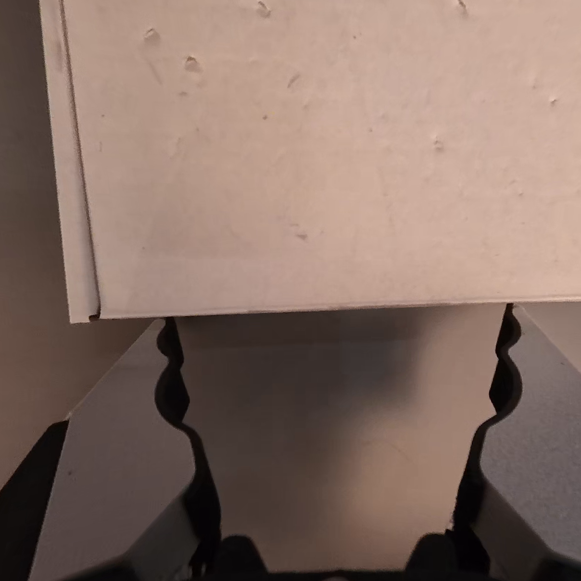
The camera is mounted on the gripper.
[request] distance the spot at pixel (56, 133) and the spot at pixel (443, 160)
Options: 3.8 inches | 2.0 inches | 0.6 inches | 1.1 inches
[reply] 3.8 inches
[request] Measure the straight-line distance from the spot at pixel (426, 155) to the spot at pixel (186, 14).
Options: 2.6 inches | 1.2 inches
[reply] 2.6 inches
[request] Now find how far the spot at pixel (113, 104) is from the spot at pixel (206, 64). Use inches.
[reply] 0.9 inches
